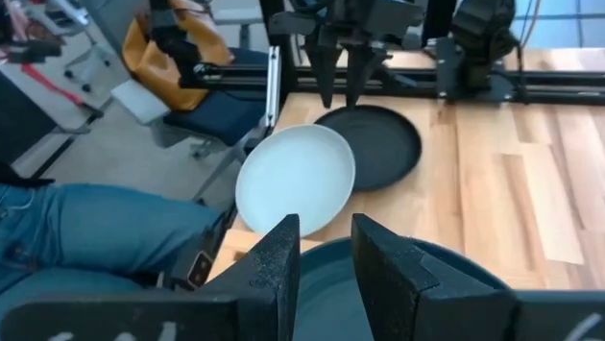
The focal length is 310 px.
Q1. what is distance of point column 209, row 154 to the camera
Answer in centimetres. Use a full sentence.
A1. From the lens, point column 209, row 154 is about 167.8 cm away.

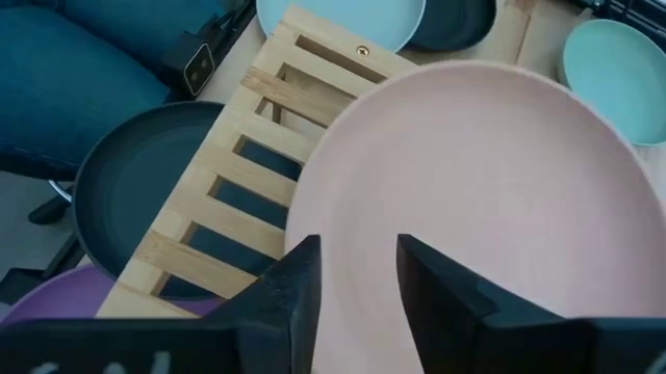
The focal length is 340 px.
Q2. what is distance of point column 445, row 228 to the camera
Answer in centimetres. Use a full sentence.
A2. From the lens, point column 445, row 228 is about 17.2 cm away.

